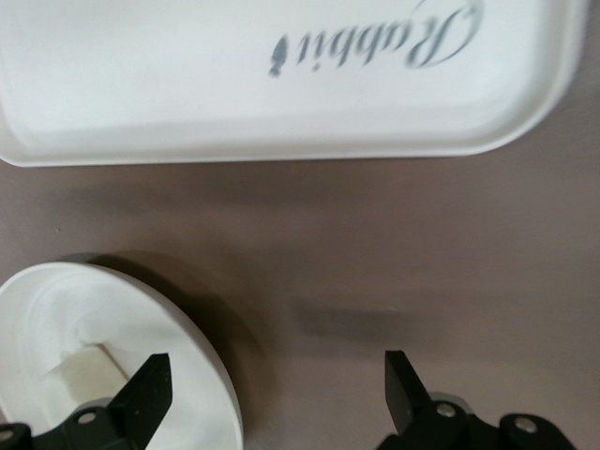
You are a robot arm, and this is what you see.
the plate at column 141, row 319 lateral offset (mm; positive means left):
86
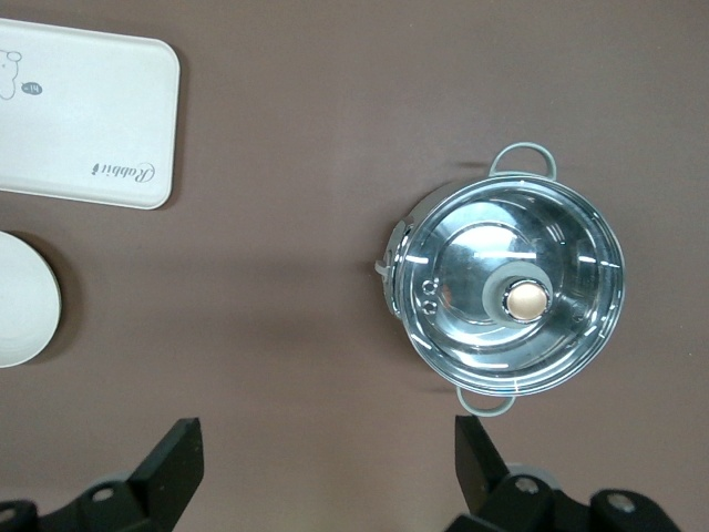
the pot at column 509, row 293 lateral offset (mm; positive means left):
-158
